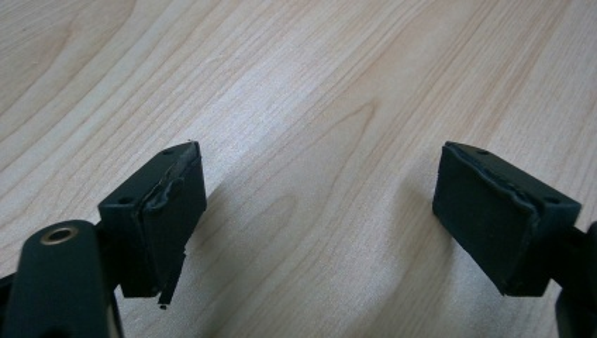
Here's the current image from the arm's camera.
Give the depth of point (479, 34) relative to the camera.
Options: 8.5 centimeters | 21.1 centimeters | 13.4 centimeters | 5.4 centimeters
13.4 centimeters
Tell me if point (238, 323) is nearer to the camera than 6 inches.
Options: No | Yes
Yes
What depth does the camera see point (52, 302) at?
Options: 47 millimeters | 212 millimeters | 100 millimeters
47 millimeters
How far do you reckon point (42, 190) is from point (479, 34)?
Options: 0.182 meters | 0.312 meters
0.182 meters
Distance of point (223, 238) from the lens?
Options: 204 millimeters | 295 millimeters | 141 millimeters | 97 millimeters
97 millimeters
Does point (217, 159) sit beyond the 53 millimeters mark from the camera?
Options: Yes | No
Yes
